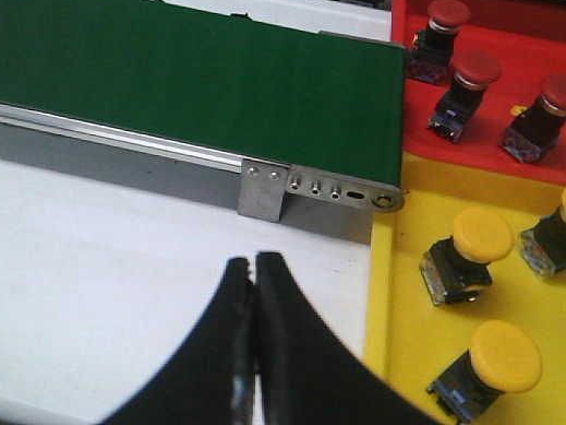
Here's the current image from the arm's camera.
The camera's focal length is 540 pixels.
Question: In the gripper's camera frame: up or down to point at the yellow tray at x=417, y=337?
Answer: down

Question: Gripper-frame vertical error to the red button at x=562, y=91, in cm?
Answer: down: 3.3 cm

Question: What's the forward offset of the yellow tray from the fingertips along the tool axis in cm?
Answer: 20.2 cm

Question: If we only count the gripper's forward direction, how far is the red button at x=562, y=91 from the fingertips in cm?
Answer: 31.3 cm

